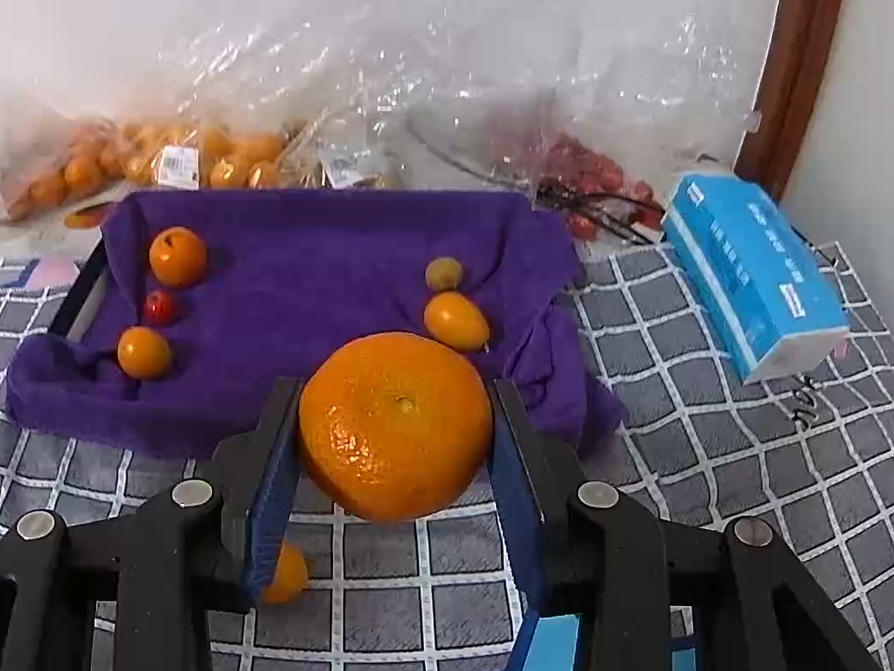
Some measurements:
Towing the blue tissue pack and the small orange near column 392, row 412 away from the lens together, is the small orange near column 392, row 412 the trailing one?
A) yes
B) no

A)

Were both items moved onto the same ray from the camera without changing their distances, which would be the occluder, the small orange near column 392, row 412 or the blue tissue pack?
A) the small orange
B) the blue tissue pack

A)

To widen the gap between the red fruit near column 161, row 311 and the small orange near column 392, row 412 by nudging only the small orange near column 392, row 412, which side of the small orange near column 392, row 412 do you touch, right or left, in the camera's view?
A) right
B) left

B)

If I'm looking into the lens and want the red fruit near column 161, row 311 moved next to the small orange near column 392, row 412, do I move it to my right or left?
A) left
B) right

A)

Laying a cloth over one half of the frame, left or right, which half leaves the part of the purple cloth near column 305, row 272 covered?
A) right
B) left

B)

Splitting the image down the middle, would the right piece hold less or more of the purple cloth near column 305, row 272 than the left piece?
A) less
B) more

A)

